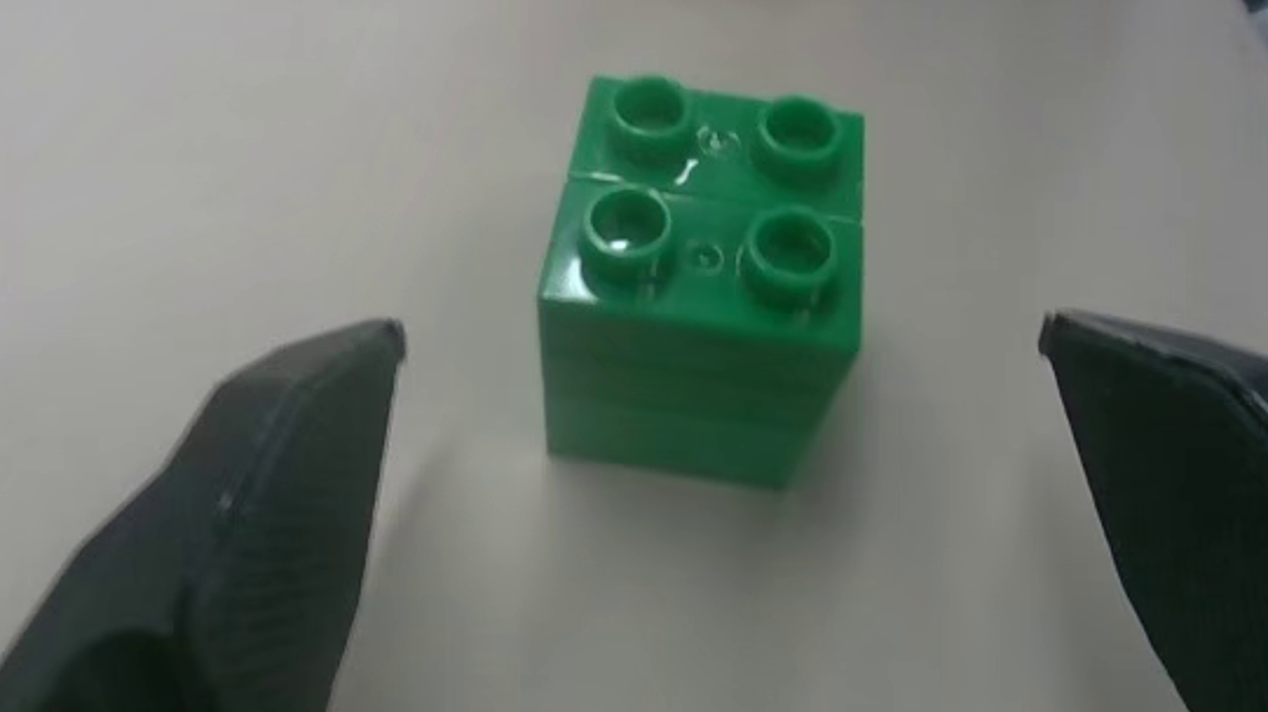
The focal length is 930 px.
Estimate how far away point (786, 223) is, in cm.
9.0
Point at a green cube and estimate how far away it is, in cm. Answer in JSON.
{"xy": [706, 279], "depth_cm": 9.0}
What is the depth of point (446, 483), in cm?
11.1
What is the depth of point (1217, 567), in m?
0.07
